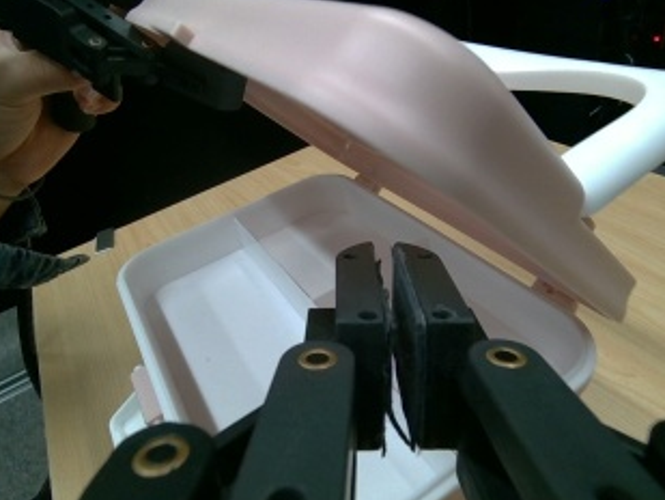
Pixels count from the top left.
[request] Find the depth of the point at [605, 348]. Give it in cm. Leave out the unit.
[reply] 32.1
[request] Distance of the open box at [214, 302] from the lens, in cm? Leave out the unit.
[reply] 27.4
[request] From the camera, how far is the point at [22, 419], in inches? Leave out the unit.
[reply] 50.7
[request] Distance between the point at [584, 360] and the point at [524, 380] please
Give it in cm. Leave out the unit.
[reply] 12.7
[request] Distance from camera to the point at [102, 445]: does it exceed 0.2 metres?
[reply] yes
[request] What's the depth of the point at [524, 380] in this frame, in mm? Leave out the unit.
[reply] 62
